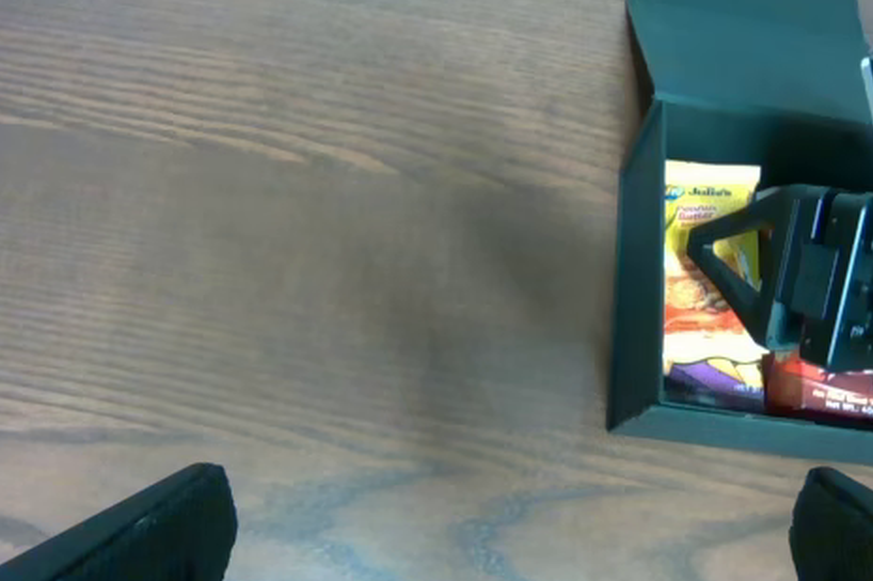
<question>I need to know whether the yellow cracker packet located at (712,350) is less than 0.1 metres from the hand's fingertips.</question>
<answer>No.</answer>
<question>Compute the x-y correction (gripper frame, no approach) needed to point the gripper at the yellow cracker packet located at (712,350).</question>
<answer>Right by 0.113 metres and down by 0.112 metres.</answer>
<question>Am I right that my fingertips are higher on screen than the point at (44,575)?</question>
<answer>Yes.</answer>
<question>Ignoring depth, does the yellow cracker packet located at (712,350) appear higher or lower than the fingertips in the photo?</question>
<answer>Higher.</answer>
